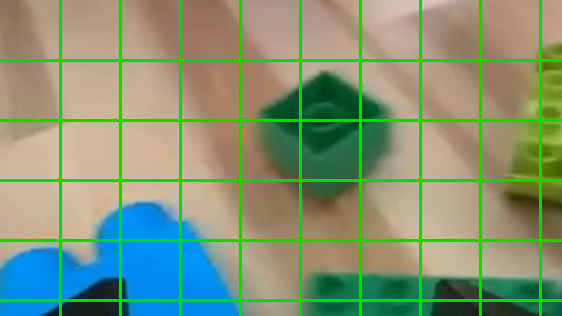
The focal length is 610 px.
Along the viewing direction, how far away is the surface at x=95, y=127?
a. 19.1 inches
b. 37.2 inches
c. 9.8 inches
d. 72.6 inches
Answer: c
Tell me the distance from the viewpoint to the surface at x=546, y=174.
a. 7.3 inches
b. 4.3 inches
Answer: a
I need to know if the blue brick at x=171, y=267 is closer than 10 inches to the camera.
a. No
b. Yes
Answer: b
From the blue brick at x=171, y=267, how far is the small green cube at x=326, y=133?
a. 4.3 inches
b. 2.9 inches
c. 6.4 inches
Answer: b
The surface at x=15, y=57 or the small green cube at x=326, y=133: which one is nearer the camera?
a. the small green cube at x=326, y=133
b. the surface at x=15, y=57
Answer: a
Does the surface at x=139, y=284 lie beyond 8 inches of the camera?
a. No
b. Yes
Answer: a
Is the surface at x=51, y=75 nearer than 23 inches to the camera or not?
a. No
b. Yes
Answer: b
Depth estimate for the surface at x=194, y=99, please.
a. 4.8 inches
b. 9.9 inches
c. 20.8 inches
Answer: b
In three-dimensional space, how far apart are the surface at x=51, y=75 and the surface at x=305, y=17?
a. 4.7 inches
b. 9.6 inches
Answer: a
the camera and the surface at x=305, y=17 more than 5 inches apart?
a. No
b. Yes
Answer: b
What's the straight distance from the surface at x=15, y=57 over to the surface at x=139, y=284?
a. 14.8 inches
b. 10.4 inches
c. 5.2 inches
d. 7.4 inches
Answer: d
